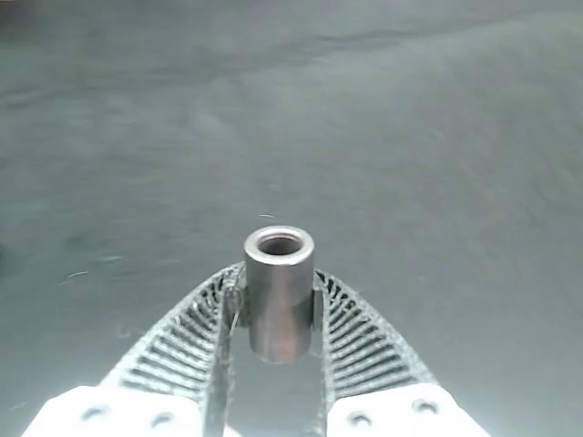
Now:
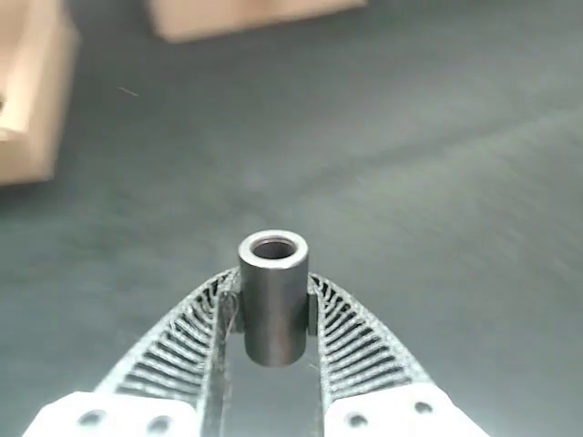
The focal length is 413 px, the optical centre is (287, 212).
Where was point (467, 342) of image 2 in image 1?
[361, 210]
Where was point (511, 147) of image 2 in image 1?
[440, 55]
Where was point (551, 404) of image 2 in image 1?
[407, 258]
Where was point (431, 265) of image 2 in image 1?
[349, 149]
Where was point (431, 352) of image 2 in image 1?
[334, 214]
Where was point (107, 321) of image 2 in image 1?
[71, 159]
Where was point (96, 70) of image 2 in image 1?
out of view
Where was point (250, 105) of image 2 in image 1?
out of view
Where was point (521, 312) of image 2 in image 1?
[405, 194]
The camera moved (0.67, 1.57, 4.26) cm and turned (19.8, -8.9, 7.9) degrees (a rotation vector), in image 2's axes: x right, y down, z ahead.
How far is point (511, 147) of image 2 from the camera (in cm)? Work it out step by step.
Match in image 1: (440, 55)
Lens distortion: small
Corrected for the turn = (440, 55) rotated by (-19.8, 8.9, -7.9) degrees = (489, 176)
Shift in y = 176 - 147 = 29 px
Pixels from centre = 176 - 212 = -36 px
Depth = (focal length * move down - pixels from centre * move ahead) / shift = (413 * 1.57 - (-36) * 4.26) / 29 = (648.41 - (-153.36)) / 29 = 801.77 / 29 = 27.6 cm
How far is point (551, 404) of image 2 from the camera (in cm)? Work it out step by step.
Match in image 1: (407, 258)
Lens distortion: small
Corrected for the turn = (407, 258) rotated by (-19.8, 8.9, -7.9) degrees = (515, 397)
Shift in x = 515 - 551 = -36 px
Pixels from centre = 515 - 287 = 228 px
Depth = (focal length * move right - pixels from centre * move ahead) / shift = (413 * 0.67 - 228 * 4.26) / (-36) = (276.71 - 971.28) / (-36) = -694.57 / (-36) = 19.3 cm
